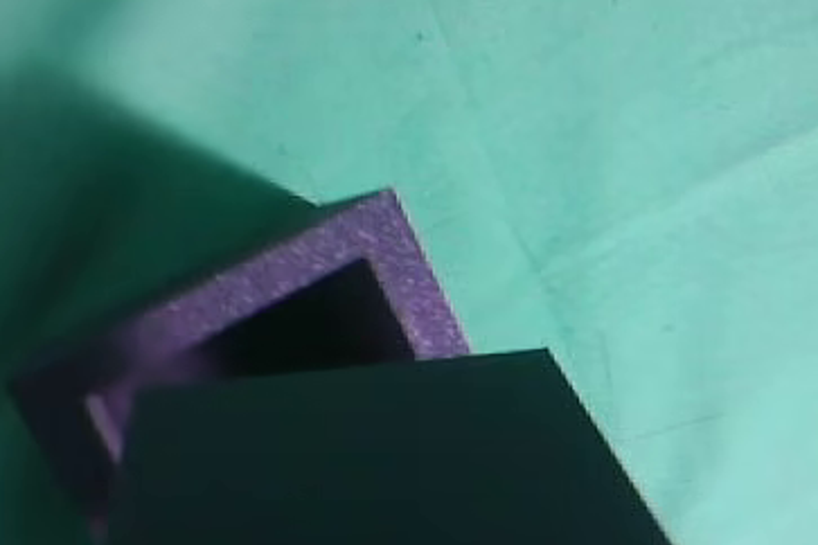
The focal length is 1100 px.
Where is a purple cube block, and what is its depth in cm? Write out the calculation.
Position in the image: (343, 296)
Edges: (43, 448), (427, 266)
Apparent size = √((427 − 43)² + (448 − 266)²) = 425 px
Physical size ≈ 8.0 cm
Distance = focal length × physical size ÷ apparent size = 1100 × 8.0 ÷ 425 = 20.7 cm
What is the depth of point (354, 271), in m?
0.22
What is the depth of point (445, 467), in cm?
12.2
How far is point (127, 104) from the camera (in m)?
0.27
